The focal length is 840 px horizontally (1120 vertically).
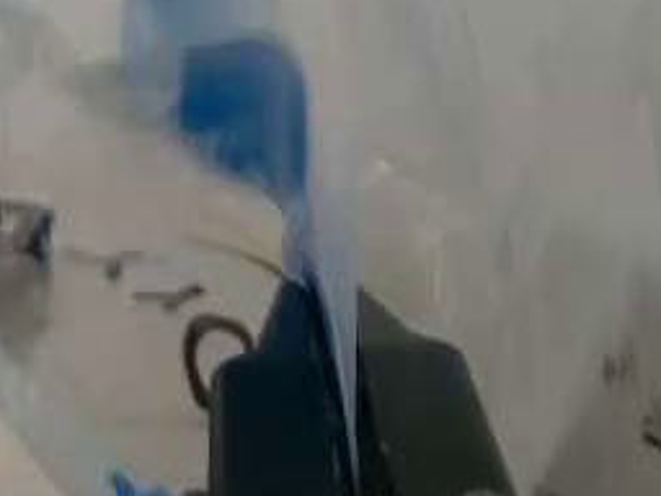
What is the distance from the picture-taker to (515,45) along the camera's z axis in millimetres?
419

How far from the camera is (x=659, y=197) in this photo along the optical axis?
40.3 centimetres

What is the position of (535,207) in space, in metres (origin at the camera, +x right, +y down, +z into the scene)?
(0.101, -0.014, 0.437)

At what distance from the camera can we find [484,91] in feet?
1.43

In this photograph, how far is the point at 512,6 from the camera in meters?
0.41

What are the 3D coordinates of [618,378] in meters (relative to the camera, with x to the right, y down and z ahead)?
(0.144, 0.050, 0.439)

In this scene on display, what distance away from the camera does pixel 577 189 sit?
1.391 feet

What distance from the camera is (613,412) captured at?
447 millimetres

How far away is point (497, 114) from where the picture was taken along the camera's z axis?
0.43 m

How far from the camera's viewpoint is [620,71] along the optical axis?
396 mm

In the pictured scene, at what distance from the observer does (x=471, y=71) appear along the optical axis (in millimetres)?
434
